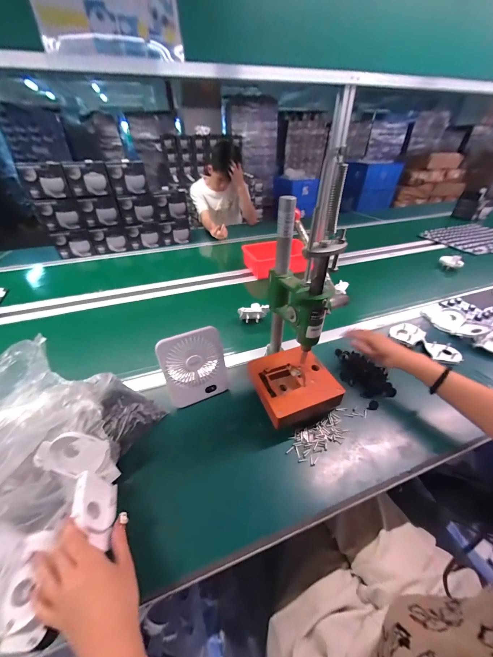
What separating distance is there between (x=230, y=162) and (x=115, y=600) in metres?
1.61

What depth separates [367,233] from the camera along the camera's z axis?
163.6cm

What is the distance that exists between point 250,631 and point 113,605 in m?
0.31

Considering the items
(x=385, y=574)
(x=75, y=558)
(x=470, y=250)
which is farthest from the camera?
(x=470, y=250)

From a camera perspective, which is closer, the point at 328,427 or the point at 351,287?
the point at 328,427

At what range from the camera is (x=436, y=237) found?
49.43 inches

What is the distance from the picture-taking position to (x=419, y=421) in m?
0.48

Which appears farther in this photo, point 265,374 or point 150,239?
point 150,239

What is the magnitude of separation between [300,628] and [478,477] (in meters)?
0.65

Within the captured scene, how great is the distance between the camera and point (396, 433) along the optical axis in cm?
46.3

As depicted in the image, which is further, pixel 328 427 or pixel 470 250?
pixel 470 250

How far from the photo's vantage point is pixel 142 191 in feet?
3.75

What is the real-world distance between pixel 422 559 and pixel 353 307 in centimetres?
102.6

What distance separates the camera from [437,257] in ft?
3.84

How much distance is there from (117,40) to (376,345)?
92.0 cm

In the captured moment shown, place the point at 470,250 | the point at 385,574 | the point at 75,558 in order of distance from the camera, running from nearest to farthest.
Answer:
the point at 75,558 < the point at 385,574 < the point at 470,250

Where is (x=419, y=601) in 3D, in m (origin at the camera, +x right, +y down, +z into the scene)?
(0.233, 0.368, 0.315)

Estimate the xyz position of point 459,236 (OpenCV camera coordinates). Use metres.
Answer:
(1.128, -0.488, 1.240)

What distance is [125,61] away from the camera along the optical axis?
579mm

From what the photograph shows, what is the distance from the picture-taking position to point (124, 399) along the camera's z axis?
473 millimetres

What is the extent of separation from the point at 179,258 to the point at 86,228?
457 mm

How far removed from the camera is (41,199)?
1.03 meters

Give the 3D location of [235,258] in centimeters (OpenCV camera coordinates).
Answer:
(-6.5, -41.4, 138.5)
